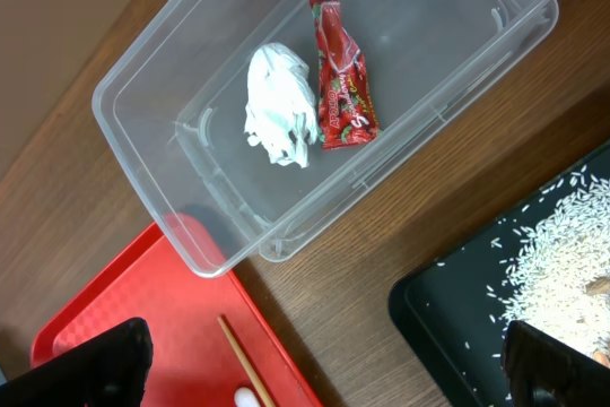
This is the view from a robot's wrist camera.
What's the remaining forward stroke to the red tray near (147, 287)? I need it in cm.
approx. 25 centimeters
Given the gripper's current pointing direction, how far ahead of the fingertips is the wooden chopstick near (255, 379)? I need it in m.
approx. 0.18 meters
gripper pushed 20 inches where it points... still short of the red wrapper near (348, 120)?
no
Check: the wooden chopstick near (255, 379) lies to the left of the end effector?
yes
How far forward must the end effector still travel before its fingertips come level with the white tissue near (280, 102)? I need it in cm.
approx. 25 centimeters
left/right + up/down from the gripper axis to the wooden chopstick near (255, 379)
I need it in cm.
7 centimeters to the left, 23 centimeters down
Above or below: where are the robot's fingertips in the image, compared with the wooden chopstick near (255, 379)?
above
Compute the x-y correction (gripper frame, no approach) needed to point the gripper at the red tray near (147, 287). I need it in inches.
8 inches to the left, 7 inches down
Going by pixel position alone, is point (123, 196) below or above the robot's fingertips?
above
